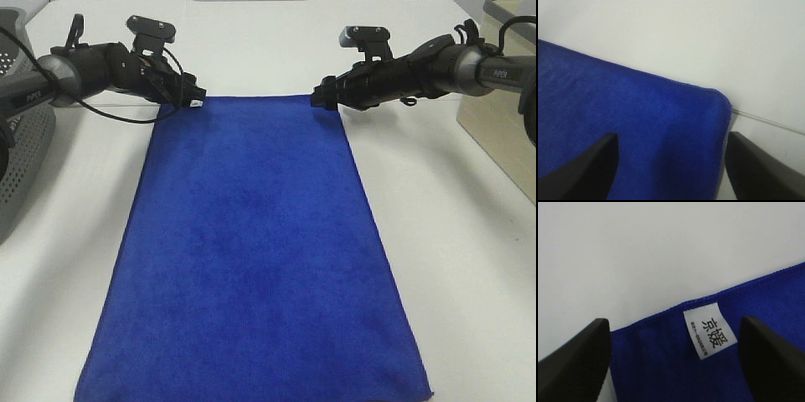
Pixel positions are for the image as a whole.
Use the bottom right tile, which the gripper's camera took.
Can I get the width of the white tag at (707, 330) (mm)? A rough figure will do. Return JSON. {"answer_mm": 27}
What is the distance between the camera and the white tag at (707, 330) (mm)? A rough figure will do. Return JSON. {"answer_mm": 175}
